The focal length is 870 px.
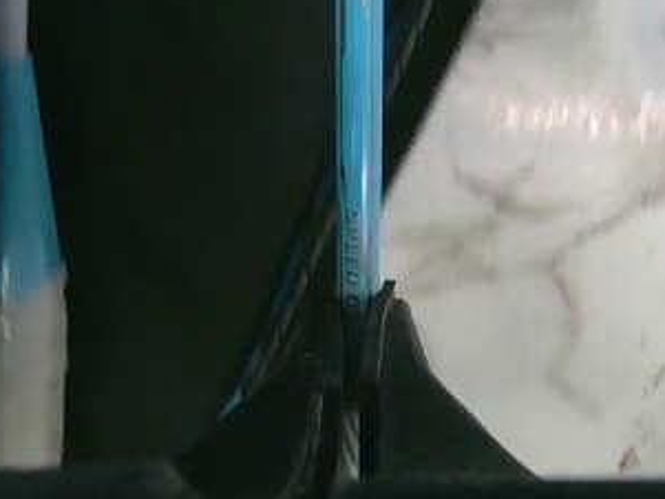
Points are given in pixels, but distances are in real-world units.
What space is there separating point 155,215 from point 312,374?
11.5 cm

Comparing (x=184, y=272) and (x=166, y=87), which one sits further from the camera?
(x=184, y=272)

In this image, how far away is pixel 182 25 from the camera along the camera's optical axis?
191 mm

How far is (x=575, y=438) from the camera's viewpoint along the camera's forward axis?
9.95 inches

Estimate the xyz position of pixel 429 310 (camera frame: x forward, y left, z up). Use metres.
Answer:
(0.230, -0.026, -0.016)

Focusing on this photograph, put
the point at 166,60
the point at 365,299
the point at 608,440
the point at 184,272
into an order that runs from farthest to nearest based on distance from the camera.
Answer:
1. the point at 608,440
2. the point at 184,272
3. the point at 166,60
4. the point at 365,299

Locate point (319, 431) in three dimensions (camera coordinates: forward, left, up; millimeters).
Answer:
(92, 1, -19)

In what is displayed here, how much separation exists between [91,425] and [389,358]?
150 mm

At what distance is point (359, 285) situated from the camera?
0.14 m

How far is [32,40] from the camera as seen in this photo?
19.2 centimetres

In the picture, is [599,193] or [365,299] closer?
[365,299]

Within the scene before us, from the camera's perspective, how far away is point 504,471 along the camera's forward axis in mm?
81

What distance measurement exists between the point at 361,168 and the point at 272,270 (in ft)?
0.32

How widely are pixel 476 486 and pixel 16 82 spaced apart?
0.17 m

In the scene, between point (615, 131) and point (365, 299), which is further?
point (615, 131)

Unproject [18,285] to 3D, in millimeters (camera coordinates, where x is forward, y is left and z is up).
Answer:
(188, 66, -7)

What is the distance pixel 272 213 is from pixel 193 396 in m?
0.06

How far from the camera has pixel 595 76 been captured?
200 mm

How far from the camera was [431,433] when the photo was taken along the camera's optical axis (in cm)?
8.9

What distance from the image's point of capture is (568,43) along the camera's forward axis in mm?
196

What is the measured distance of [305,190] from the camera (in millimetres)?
212

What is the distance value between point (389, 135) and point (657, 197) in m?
0.07

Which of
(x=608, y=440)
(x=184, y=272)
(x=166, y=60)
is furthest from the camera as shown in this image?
(x=608, y=440)
